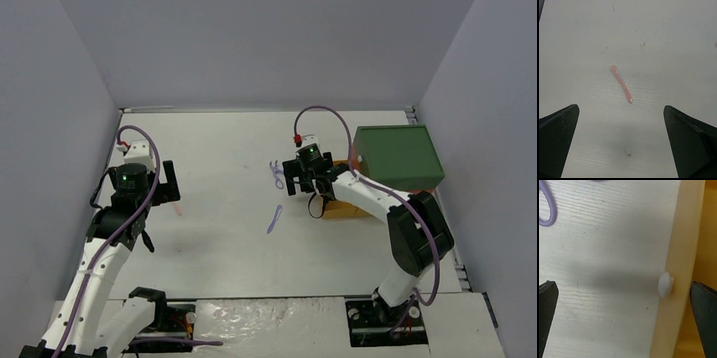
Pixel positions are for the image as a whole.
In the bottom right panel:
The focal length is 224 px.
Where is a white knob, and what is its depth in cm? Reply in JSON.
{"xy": [665, 283], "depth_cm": 17.9}
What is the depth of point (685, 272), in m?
0.153
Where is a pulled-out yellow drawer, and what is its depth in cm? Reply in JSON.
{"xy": [678, 250], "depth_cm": 17.8}
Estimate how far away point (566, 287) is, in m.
0.210
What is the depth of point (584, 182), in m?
0.198
